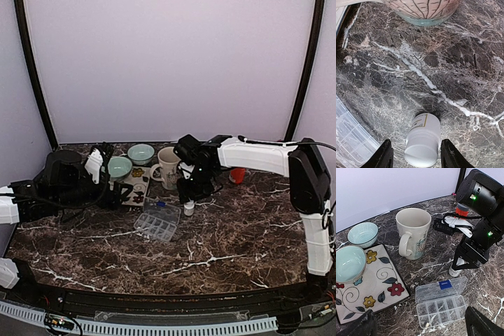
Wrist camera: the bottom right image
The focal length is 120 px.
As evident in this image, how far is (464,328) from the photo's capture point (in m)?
0.251

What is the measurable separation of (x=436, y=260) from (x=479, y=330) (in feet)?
1.048

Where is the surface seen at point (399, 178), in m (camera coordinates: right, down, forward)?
(-0.094, -0.346, 0.487)

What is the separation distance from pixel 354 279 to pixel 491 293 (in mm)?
393

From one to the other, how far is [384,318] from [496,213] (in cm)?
33.3

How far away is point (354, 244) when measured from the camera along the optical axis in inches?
12.95

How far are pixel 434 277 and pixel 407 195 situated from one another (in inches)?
17.92

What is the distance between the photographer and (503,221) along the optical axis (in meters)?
0.174

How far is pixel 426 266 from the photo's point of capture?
0.369 meters

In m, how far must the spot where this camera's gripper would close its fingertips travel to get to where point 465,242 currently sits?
0.172

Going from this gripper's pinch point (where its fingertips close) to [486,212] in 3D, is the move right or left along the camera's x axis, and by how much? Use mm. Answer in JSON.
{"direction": "right", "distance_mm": 109}

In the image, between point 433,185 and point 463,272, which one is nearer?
point 463,272

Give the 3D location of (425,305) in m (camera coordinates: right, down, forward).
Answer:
(0.015, 0.136, 0.286)

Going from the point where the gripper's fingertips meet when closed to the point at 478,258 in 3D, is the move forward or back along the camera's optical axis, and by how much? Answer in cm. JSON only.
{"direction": "forward", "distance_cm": 13.1}

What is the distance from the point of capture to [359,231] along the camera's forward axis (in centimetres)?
39.1

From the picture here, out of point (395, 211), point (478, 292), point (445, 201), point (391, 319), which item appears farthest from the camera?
point (445, 201)

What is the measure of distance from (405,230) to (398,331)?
245 mm

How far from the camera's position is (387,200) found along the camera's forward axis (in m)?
0.534

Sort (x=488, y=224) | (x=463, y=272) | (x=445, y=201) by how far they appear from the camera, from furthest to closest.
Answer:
(x=445, y=201) > (x=463, y=272) > (x=488, y=224)

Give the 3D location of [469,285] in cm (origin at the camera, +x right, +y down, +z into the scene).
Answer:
(15.2, 10.0, 33.5)

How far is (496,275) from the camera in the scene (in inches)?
14.12

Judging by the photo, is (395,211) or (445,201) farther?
(445,201)

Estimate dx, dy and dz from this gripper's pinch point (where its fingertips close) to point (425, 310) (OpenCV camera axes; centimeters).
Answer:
(1.1, 9.2, 18.5)

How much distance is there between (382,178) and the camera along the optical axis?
439mm

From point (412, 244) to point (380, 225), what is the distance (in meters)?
0.240

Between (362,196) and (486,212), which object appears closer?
(486,212)

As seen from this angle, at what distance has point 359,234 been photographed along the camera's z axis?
1.279ft
